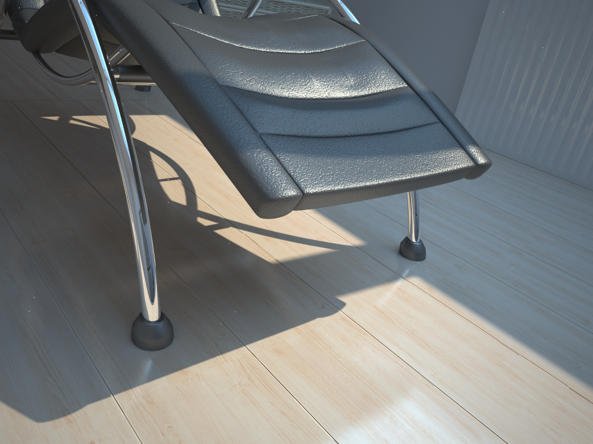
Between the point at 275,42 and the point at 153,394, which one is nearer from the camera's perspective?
the point at 153,394

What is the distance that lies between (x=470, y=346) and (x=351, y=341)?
26 cm

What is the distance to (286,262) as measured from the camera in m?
1.26

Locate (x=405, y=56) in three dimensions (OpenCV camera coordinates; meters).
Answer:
(0.65, -0.98, 3.05)

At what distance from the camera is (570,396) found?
0.99 metres

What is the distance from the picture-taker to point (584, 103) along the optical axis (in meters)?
2.23

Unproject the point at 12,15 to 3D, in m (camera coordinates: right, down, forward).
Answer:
(-0.79, -0.58, 1.43)

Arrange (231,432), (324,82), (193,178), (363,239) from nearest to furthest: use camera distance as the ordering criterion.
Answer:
(231,432) < (324,82) < (363,239) < (193,178)

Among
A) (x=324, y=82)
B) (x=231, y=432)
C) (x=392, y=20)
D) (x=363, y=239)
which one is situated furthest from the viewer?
(x=392, y=20)

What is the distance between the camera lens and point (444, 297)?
1.24 meters

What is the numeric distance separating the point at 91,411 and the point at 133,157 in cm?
41

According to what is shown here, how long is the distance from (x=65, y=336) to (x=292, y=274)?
51 cm

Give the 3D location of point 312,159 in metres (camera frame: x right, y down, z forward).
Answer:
(0.03, -0.10, 0.84)

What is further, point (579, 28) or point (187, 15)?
point (579, 28)

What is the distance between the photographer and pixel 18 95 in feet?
6.92

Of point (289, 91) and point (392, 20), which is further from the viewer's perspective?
point (392, 20)

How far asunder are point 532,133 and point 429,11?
96 centimetres

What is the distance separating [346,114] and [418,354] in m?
0.50

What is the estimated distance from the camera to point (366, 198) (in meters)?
0.90

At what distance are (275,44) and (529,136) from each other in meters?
1.75

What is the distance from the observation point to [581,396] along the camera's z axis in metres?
0.99

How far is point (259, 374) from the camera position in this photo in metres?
0.90

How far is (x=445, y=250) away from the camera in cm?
147
